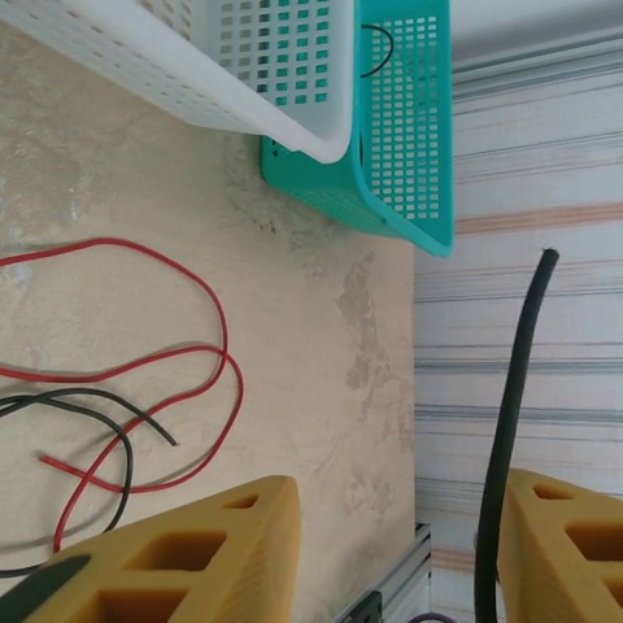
Q1. What is the current distance between the fingertips and the white basket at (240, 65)?
A1. Around 34.9 centimeters

